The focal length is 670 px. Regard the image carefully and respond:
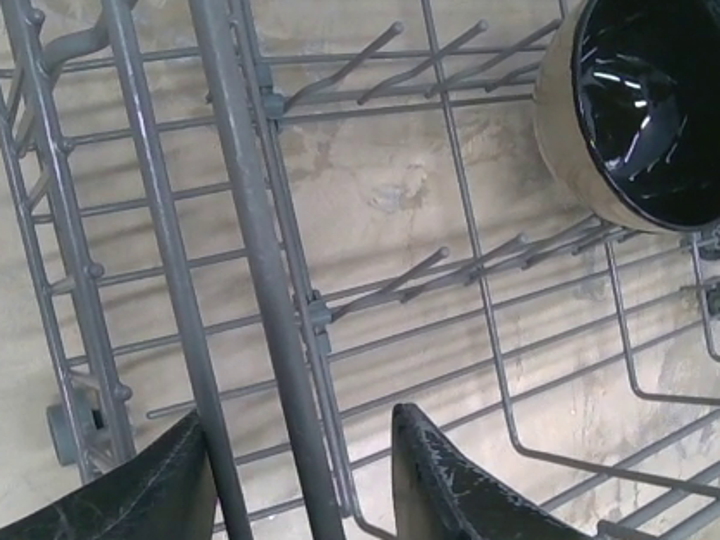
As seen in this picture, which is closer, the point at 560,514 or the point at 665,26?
the point at 665,26

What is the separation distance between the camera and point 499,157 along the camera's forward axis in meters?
0.438

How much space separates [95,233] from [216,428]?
20.3 cm

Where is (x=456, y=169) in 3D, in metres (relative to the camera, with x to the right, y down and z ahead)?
(0.059, -0.061, 0.419)

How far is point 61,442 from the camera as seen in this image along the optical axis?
285mm

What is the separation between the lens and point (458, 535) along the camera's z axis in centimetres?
7.6

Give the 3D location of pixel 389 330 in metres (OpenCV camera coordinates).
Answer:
(0.017, 0.035, 0.383)

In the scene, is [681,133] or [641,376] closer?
[681,133]

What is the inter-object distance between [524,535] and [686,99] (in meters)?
0.311

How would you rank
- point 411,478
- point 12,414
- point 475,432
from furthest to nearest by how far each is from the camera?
1. point 475,432
2. point 12,414
3. point 411,478

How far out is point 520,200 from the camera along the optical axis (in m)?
0.444

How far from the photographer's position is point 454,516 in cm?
8.2

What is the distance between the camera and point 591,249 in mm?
474

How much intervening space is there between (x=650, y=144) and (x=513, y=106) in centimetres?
13.1

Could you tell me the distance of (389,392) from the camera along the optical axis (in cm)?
38.0

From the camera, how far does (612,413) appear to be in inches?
18.69

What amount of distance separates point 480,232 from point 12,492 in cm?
29.3

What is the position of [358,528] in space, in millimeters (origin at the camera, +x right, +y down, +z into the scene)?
(-1, 142, 360)

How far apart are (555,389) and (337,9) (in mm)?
275

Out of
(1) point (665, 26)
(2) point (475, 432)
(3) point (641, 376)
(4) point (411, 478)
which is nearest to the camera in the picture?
(4) point (411, 478)

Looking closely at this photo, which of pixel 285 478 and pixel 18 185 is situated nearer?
pixel 18 185

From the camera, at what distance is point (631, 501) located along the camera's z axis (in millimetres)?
477

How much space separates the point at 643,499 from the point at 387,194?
0.300 m
